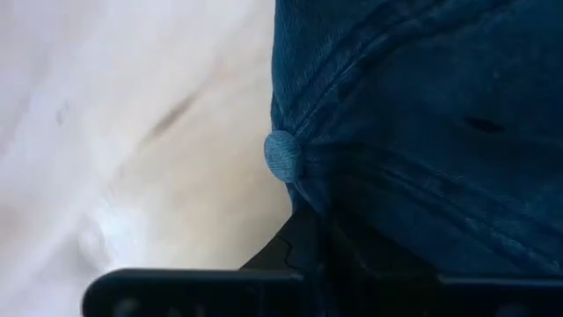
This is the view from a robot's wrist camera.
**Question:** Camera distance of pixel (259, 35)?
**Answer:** About 101 millimeters.

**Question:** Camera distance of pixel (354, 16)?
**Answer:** About 92 millimeters.

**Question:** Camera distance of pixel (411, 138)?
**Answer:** About 99 millimeters.

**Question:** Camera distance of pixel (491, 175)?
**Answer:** About 95 millimeters.

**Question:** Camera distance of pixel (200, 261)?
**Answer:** About 129 millimeters.

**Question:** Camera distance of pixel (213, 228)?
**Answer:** About 124 millimeters.

